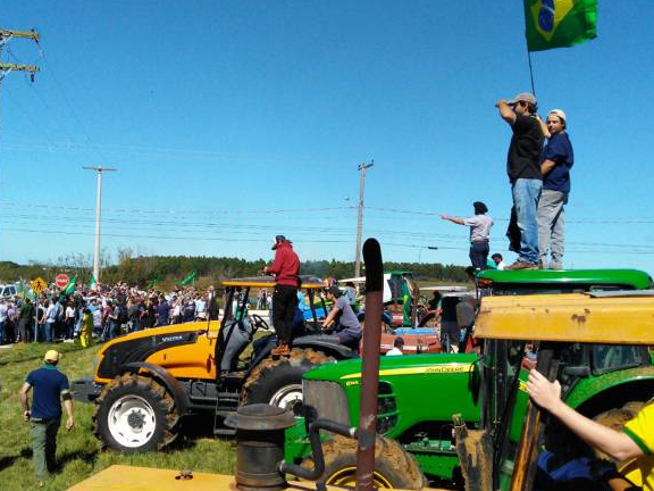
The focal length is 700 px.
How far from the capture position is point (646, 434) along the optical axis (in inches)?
99.1

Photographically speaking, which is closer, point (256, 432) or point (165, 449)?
point (256, 432)

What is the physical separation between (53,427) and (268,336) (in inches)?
125

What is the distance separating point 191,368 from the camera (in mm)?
10276

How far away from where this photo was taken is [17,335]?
87.2ft

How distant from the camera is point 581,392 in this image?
16.4ft

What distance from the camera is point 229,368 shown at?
10.2 meters

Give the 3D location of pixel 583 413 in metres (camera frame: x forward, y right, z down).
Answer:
(5.35, 1.94, 1.27)

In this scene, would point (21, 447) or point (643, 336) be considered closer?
point (643, 336)

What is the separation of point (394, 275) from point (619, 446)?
75.7ft

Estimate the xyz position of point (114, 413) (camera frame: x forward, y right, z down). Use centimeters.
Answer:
(944, -290, 228)

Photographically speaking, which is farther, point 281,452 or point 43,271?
point 43,271

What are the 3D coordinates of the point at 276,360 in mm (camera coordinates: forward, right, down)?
(9255, -673, 1532)

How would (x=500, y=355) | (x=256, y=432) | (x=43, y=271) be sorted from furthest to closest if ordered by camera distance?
(x=43, y=271)
(x=500, y=355)
(x=256, y=432)

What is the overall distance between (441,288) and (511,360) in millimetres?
19349

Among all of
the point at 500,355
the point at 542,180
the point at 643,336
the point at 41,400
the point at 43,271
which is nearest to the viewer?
the point at 643,336

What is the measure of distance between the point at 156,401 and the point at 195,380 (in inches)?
40.6

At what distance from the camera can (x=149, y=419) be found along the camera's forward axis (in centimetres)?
943

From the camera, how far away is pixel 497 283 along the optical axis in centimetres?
548

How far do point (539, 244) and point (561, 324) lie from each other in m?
4.07

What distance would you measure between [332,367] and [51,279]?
6706cm

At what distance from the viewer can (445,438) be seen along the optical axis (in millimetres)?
6798

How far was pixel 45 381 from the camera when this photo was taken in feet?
27.9
